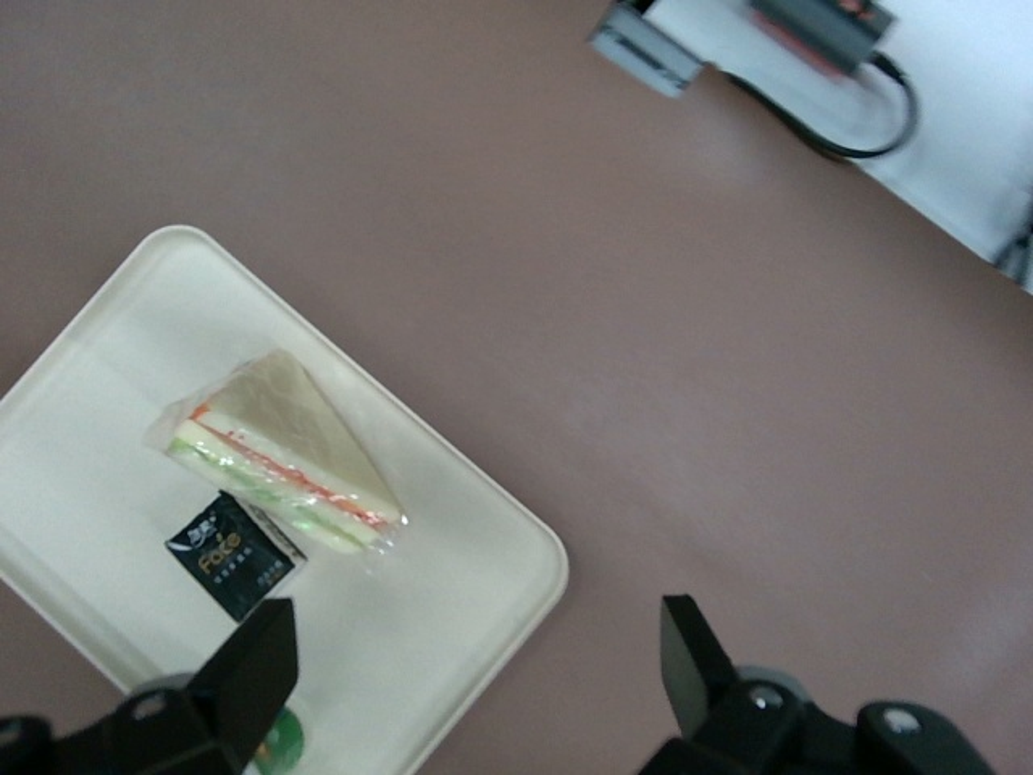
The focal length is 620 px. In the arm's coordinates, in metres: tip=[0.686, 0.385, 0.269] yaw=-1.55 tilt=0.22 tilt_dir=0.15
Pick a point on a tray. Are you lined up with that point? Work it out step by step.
Tray: pixel (436, 645)
Spot straight below the gripper: (524, 500)
Gap right in the picture ≈ -0.062 m
Gap up in the picture ≈ -0.095 m
Picture right, in the arm's axes = (cos(yaw), sin(yaw)) = (cos(-1.55), sin(-1.55)) = (0.021, -1.000)
Picture up, in the arm's axes = (-sin(yaw), cos(yaw)) = (1.000, 0.021)
Move = gap right × picture right + gap up × picture up = -0.062 × (0.021, -1.000) + (-0.095) × (1.000, 0.021) = (-0.096, 0.060) m
Goal = tip + move = (0.686, 0.385) + (-0.096, 0.060) = (0.590, 0.445) m
Length of the move = √((-0.096)² + 0.060²) = 0.113 m
Lined up (within 0.02 m)? 0.113 ≥ 0.02, so no
